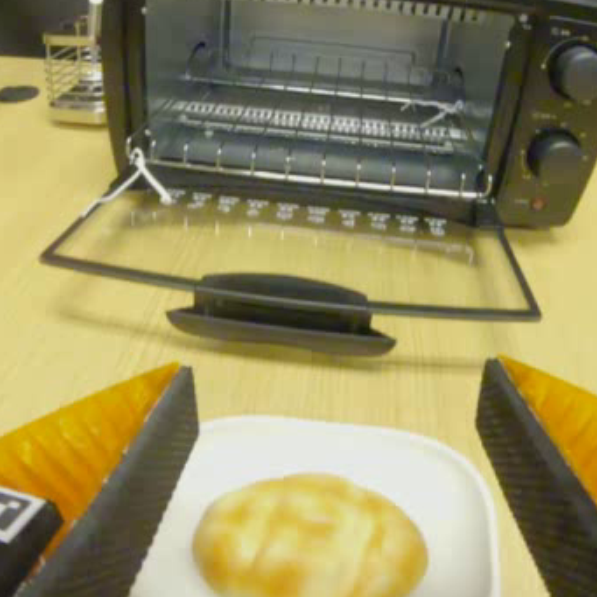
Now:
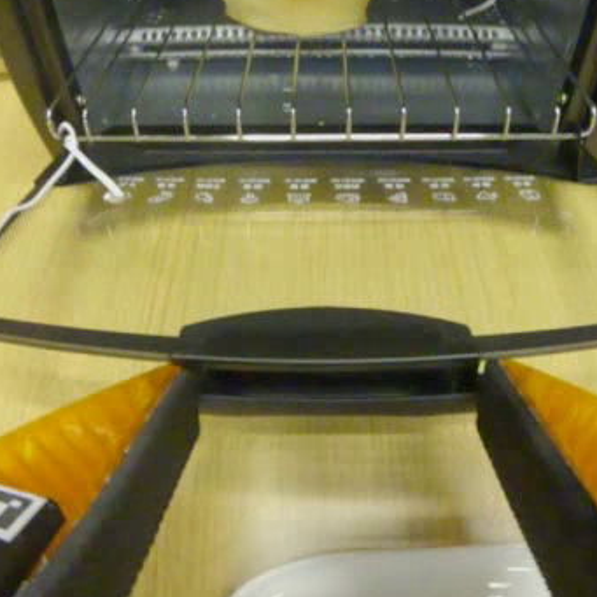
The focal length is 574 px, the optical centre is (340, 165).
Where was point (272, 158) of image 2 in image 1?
[271, 189]
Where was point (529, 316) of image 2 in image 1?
[434, 298]
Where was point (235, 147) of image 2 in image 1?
[248, 179]
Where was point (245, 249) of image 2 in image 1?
[245, 243]
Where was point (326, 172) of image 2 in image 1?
[305, 202]
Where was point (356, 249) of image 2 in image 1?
[320, 252]
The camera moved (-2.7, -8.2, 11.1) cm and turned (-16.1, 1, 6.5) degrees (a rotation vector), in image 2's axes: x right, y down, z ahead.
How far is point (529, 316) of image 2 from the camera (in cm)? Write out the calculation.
In image 1: (434, 298)
Lens distortion: too large to triangulate
Depth ~ 23.3 cm
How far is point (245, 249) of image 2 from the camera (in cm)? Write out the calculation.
In image 1: (245, 243)
Lens distortion: too large to triangulate
Depth ~ 26.5 cm
